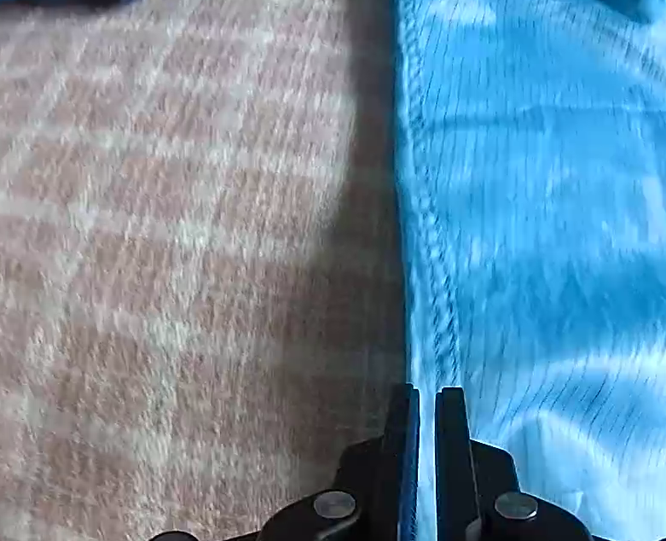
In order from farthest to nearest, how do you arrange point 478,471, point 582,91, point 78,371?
point 582,91 > point 78,371 > point 478,471

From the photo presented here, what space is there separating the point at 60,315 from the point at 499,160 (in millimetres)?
197

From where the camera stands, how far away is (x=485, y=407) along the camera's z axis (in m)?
0.168

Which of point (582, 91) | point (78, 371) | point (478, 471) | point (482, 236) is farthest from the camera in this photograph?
point (582, 91)

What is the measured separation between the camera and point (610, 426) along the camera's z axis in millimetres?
171

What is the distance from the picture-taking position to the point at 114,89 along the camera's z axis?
0.226 m

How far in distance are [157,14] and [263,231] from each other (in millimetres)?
158

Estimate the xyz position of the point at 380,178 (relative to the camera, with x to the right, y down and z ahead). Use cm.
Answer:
(2.0, -4.0, 22.4)

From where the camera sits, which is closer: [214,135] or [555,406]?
[555,406]

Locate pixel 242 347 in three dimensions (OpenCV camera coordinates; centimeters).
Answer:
(-3.2, 2.7, 18.1)

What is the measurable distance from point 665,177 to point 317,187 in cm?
19.8

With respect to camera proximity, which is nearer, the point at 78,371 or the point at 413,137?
the point at 78,371

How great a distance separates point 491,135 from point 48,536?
25.0 cm

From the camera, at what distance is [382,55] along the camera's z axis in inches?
10.45

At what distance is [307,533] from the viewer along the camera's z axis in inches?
2.84

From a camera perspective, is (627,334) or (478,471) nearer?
(478,471)

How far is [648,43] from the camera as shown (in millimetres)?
308

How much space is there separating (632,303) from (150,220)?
200mm

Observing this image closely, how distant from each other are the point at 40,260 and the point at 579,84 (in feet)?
0.954

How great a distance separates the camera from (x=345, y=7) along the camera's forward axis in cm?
28.5

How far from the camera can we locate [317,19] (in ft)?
0.905

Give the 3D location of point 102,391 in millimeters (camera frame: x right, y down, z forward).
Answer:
(-80, 40, 165)

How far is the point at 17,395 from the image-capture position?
15.8 cm
